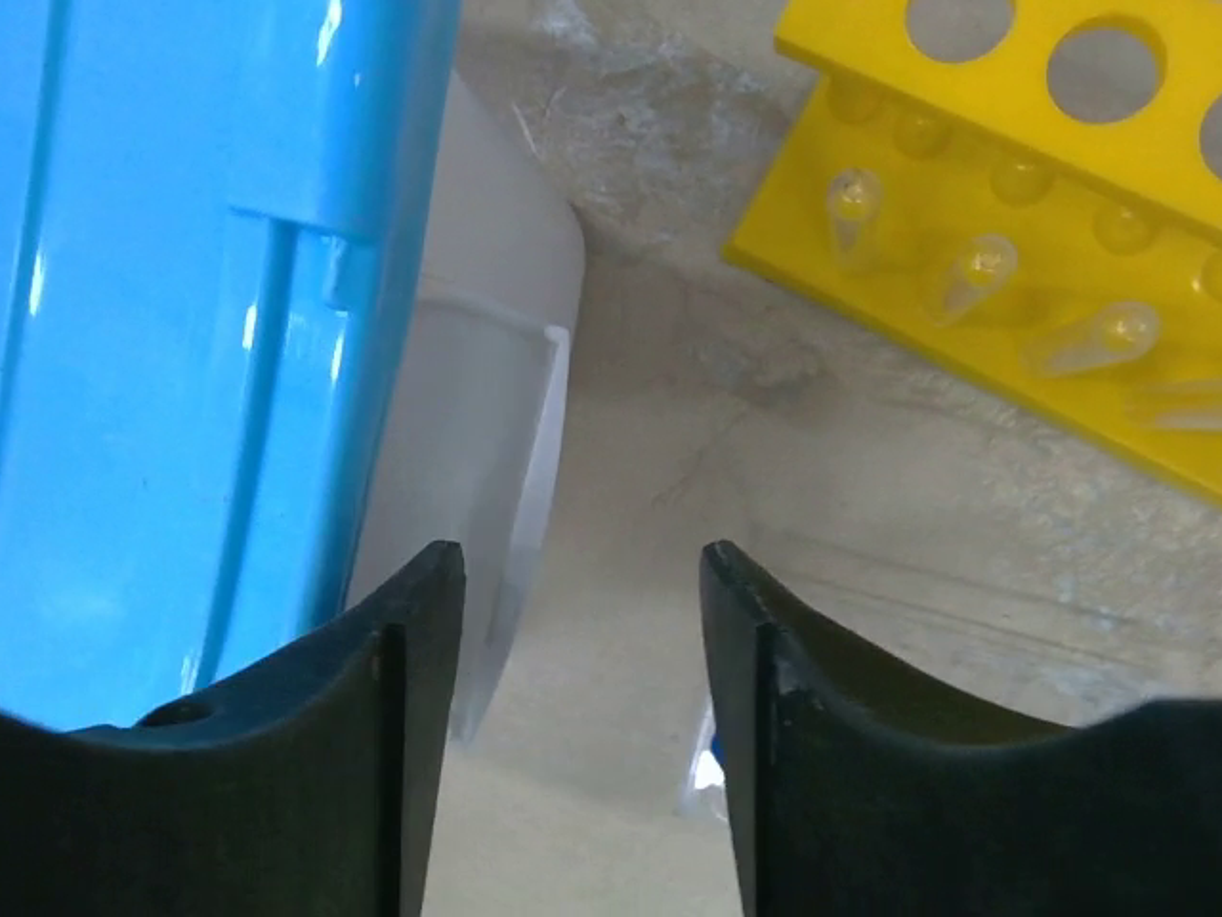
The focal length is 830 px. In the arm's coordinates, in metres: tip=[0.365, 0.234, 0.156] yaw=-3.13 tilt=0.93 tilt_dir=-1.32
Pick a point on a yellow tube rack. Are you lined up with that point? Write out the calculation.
Yellow tube rack: at (1060, 249)
Going straight down, the gripper lands at: (710, 513)
Error right in the picture ≈ 0.106 m
Error up in the picture ≈ 0.079 m
Picture right, in the arm's axes = (cos(yaw), sin(yaw)) = (cos(-3.13), sin(-3.13)) = (-1.000, -0.012)
Picture up, in the arm's axes = (-sin(yaw), cos(yaw)) = (0.012, -1.000)
Move = error right × picture right + error up × picture up = 0.106 × (-1.000, -0.012) + 0.079 × (0.012, -1.000) = (-0.105, -0.080) m
Goal = tip + move = (0.365, 0.234) + (-0.105, -0.080) = (0.260, 0.154) m
Length of the move = √((-0.105)² + (-0.080)²) = 0.132 m
Lined up (within 0.02 m)? 0.132 ≥ 0.02, so no
